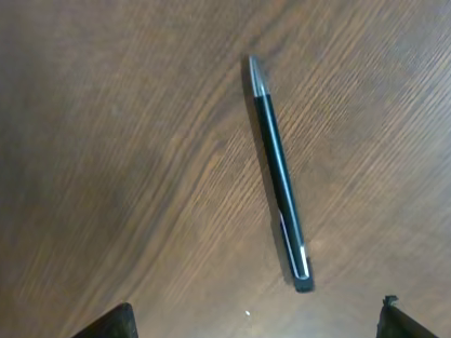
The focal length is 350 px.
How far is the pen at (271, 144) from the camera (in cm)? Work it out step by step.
Physical size ~ 14.2 cm
Edges: (251, 56), (305, 291)
Size in the image = sqrt((305 - 251)**2 + (291 - 56)**2) = 241 px
Distance = focal length * physical size / size in the image = 350 * 14.2 / 241 = 20.6 cm
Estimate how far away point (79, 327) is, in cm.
25.4
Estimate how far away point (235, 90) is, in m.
0.187
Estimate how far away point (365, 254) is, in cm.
21.1
